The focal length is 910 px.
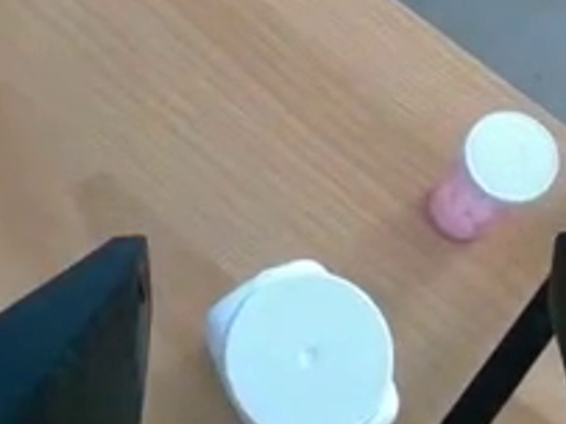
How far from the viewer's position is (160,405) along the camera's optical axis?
11.35 inches

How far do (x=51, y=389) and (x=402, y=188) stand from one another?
0.808 ft

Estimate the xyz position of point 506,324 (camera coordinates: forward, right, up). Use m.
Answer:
(0.300, 0.073, -0.036)

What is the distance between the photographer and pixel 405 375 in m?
0.294

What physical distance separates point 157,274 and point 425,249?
8.9 cm

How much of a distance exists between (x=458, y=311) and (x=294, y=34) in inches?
4.40

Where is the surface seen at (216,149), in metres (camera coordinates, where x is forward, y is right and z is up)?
(0.310, -0.023, 0.022)

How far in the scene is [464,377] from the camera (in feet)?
0.967

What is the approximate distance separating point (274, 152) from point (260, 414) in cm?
12.2

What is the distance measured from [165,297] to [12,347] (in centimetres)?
22.1

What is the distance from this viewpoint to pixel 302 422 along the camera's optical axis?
0.683 feet

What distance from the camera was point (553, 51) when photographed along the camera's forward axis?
1415 millimetres

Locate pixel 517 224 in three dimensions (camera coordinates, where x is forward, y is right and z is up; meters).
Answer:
(0.308, 0.079, -0.004)

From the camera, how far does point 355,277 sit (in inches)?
11.89

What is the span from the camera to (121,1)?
0.322 metres

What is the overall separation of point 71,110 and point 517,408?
0.261 meters

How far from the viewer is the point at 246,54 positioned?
31.9cm

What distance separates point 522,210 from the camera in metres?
0.310
